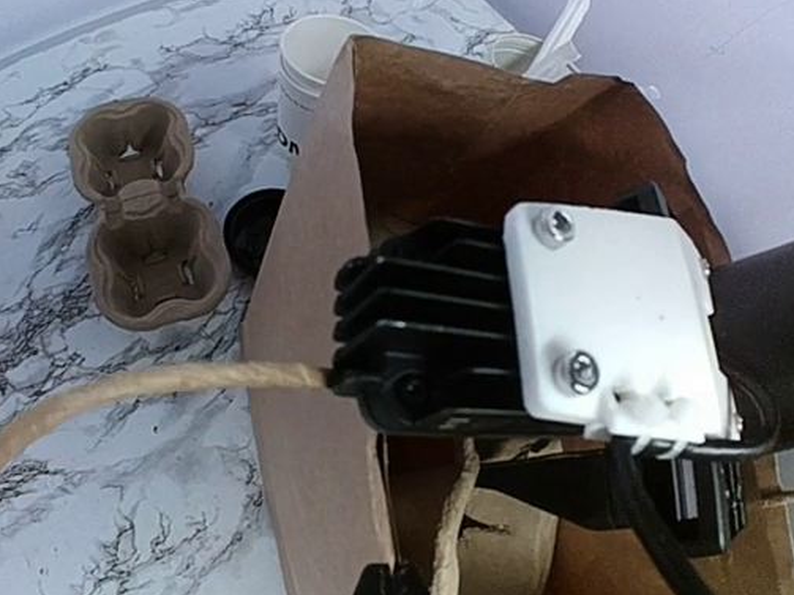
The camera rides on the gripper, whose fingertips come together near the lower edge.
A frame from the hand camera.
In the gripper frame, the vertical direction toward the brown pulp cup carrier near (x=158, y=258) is down.
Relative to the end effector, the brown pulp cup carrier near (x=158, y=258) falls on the left.
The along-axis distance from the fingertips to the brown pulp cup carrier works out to 12.7 inches.
